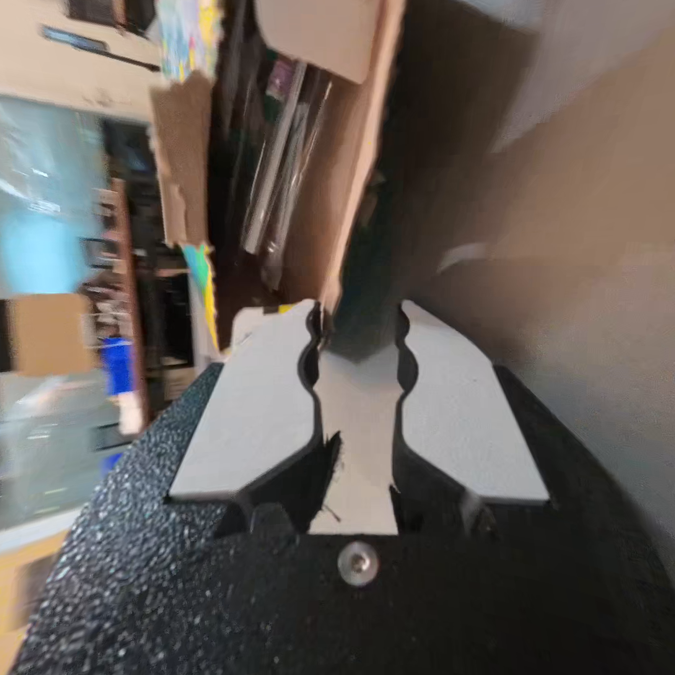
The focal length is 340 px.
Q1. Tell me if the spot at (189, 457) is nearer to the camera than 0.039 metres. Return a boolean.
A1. False

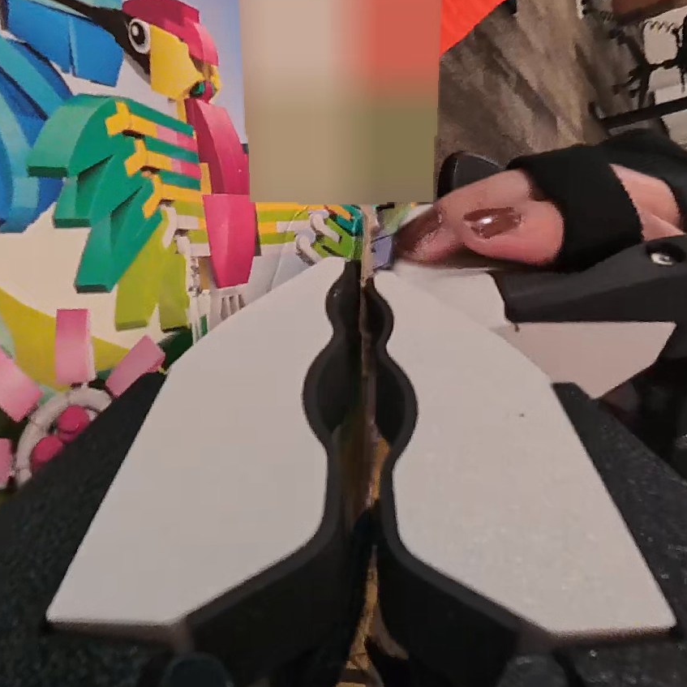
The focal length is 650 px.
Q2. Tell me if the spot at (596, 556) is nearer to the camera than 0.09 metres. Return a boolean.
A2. True

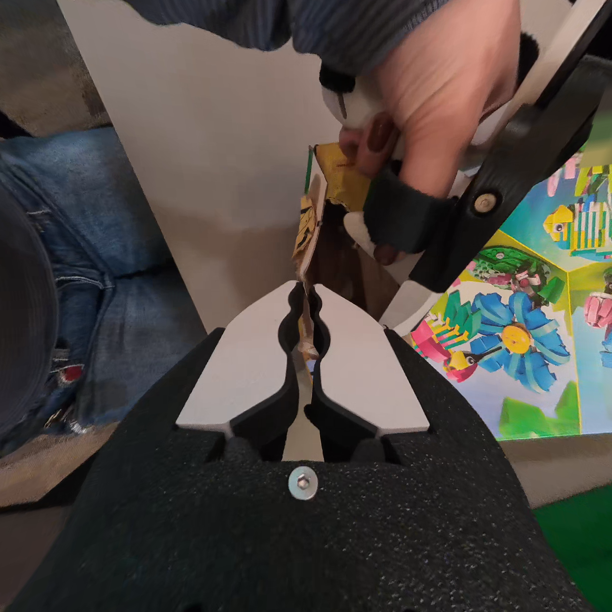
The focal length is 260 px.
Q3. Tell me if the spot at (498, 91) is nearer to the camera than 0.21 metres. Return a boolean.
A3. True

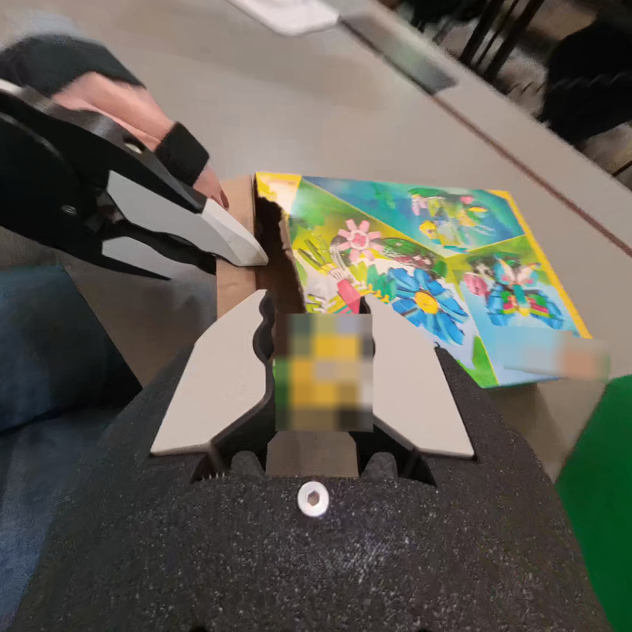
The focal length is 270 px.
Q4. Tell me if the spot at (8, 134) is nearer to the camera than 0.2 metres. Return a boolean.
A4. True

